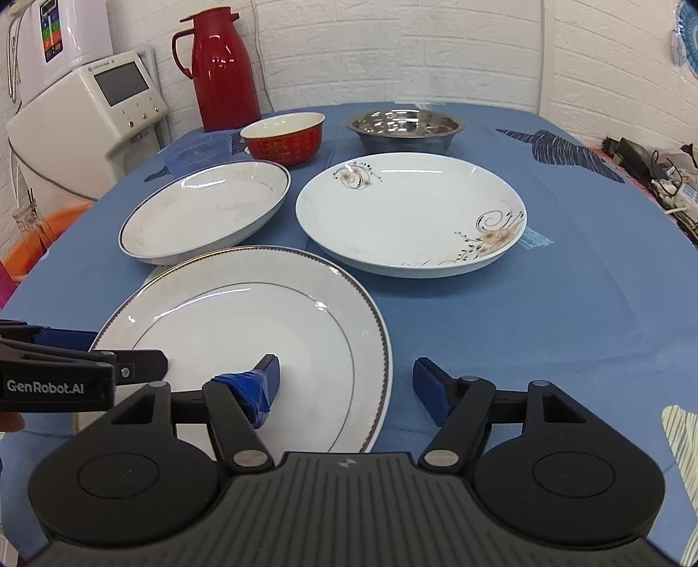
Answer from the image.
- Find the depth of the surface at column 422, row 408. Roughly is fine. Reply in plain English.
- Relative to the camera, the surface at column 422, row 408 sits at a depth of 15 centimetres.
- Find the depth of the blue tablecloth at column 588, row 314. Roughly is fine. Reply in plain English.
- Relative to the camera, the blue tablecloth at column 588, row 314 sits at a depth of 18 centimetres.
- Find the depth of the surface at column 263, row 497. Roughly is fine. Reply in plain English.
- Relative to the camera, the surface at column 263, row 497 sits at a depth of 5 centimetres.
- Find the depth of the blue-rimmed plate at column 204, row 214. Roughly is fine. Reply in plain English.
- Relative to the camera, the blue-rimmed plate at column 204, row 214 sits at a depth of 31 centimetres.
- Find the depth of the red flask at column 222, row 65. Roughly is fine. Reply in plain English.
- Relative to the camera, the red flask at column 222, row 65 sits at a depth of 54 centimetres.
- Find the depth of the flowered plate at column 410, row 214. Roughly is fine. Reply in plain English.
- Relative to the camera, the flowered plate at column 410, row 214 sits at a depth of 27 centimetres.
